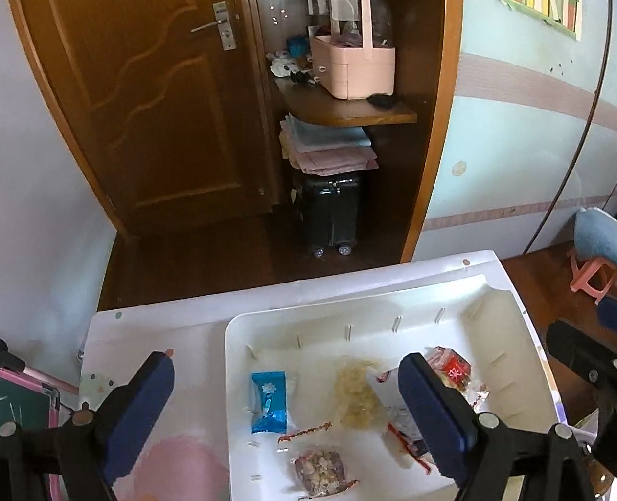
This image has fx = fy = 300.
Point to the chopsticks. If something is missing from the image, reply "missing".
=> missing
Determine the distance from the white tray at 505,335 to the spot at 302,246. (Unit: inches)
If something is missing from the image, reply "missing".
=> 41.5
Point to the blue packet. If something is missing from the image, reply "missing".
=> 268,401
